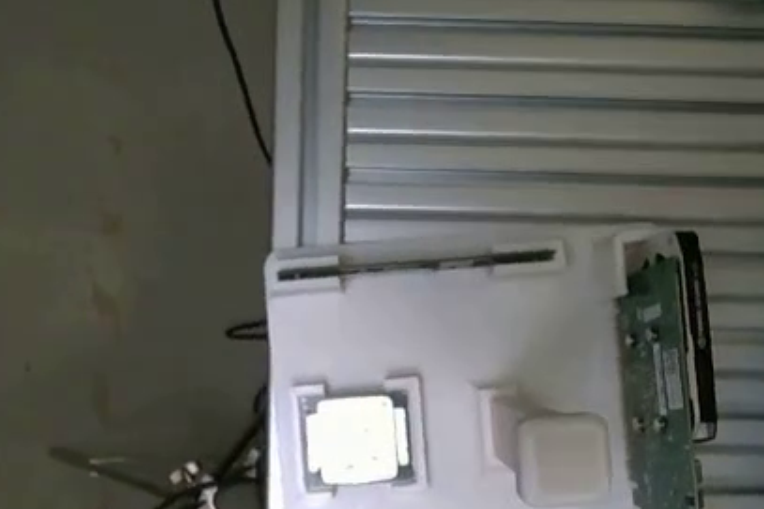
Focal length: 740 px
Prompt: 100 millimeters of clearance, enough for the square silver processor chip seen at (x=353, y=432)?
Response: Yes

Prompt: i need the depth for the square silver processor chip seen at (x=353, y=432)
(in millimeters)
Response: 365 millimeters.

